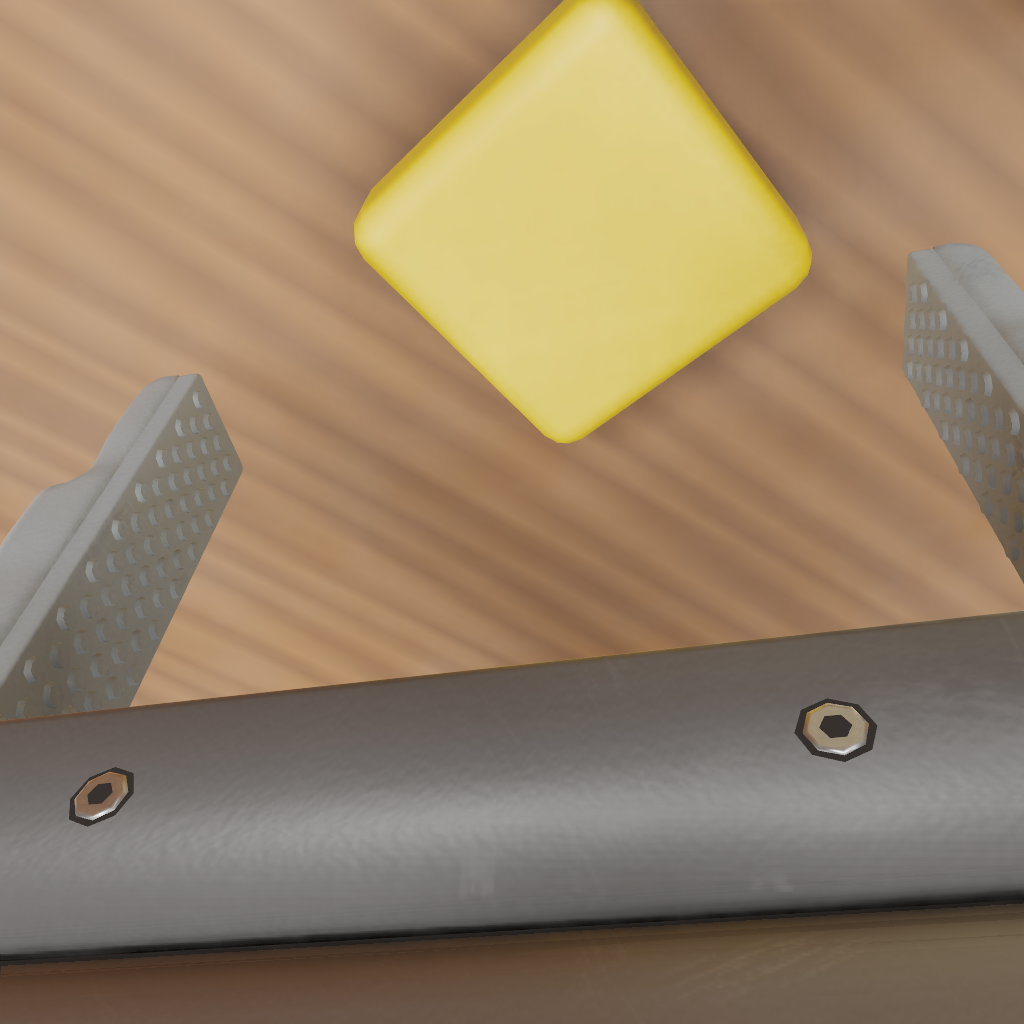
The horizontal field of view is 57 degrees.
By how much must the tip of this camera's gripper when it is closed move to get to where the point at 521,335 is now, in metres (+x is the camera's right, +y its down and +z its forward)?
(-0.003, -0.009, 0.017)

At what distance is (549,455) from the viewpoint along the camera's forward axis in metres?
0.210

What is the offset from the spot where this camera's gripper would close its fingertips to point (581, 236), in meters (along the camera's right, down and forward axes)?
(0.007, -0.023, 0.005)

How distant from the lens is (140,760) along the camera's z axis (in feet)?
0.226

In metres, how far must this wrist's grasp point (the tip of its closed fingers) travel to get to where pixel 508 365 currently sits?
0.022

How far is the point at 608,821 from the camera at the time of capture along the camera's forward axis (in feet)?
0.186

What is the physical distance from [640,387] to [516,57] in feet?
0.196

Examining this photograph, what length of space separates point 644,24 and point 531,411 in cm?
6.8

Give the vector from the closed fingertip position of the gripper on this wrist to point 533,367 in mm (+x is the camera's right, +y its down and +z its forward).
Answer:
(-1, -4, 21)

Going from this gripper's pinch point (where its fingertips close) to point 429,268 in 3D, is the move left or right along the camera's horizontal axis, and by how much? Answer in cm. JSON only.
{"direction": "left", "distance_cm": 1.9}

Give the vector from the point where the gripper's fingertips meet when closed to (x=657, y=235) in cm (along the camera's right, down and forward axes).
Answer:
(1.9, -2.3, 0.5)

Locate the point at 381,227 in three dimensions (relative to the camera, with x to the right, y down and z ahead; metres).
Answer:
(-0.022, -0.048, 0.158)

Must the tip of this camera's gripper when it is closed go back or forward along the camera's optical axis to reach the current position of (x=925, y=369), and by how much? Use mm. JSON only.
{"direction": "back", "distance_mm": 19}

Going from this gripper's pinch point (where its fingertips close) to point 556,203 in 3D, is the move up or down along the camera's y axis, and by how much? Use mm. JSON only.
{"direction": "up", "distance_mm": 27}

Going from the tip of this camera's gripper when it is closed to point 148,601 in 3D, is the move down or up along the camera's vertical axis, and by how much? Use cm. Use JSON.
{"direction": "down", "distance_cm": 3.5}

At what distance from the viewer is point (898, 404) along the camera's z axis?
0.648 feet

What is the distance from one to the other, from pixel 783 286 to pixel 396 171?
0.069 metres

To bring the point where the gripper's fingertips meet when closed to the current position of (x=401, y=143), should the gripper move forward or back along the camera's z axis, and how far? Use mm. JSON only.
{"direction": "forward", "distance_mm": 19}

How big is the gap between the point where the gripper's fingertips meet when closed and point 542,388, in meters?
0.024

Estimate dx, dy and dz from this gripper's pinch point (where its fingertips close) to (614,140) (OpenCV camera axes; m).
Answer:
(0.011, -0.035, -0.004)
